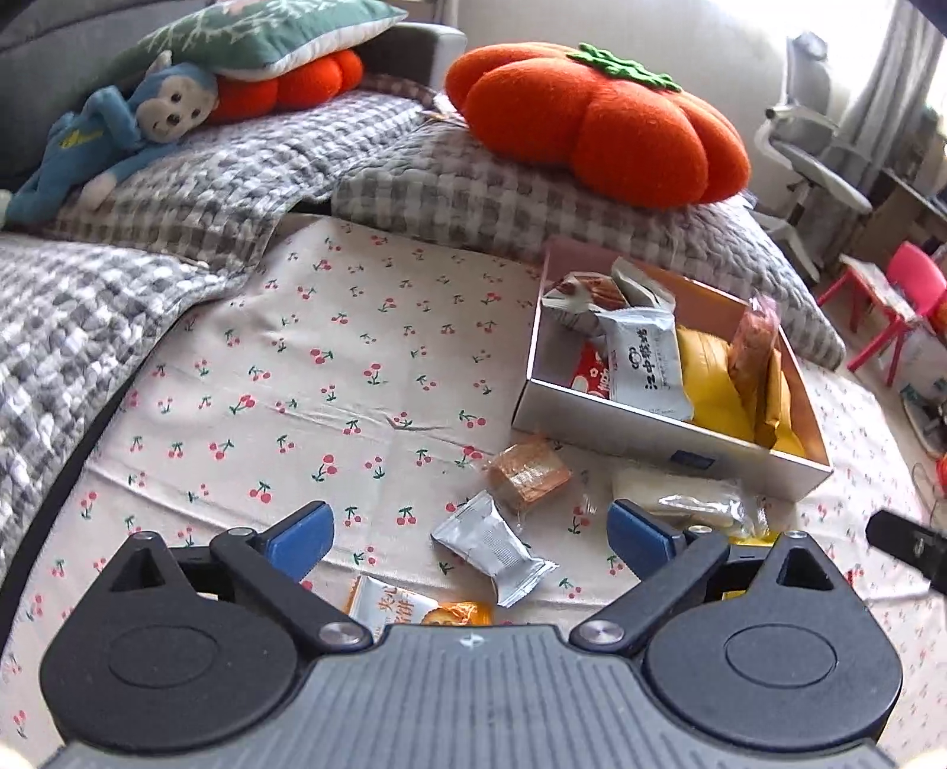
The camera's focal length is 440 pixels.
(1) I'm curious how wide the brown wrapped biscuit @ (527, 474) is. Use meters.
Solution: Approximately 0.044 meters.
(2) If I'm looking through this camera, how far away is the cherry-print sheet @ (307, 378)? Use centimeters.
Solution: About 28.3 centimeters.
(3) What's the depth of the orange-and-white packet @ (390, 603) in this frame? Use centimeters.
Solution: About 19.0 centimeters.
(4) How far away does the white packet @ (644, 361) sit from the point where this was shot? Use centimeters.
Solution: Around 27.0 centimeters.
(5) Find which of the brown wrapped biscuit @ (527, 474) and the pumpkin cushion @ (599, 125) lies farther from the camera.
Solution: The more distant is the pumpkin cushion.
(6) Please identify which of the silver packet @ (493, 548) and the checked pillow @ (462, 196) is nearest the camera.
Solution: The silver packet is nearer.
